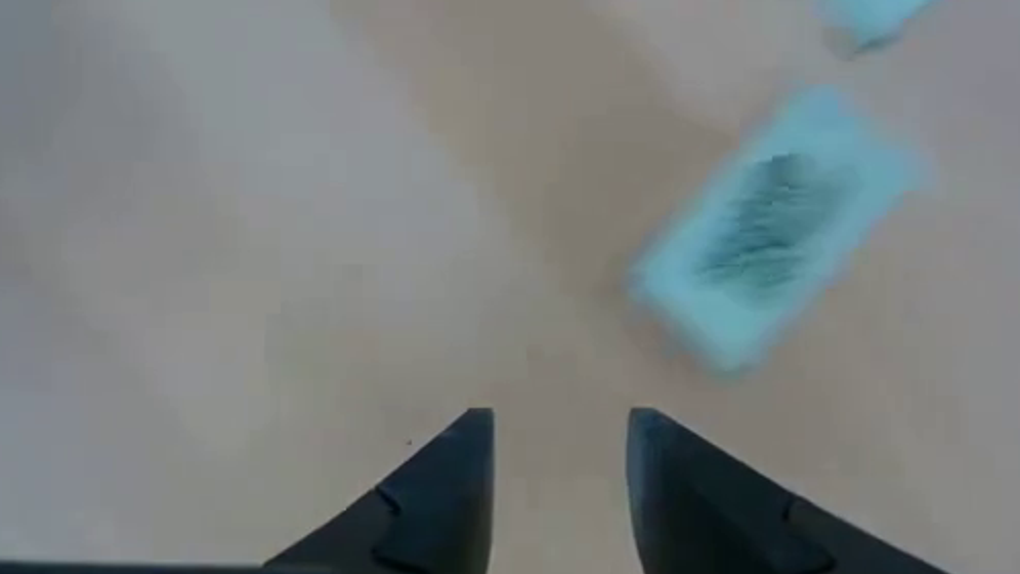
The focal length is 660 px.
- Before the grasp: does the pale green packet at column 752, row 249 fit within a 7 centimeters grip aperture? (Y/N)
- Y
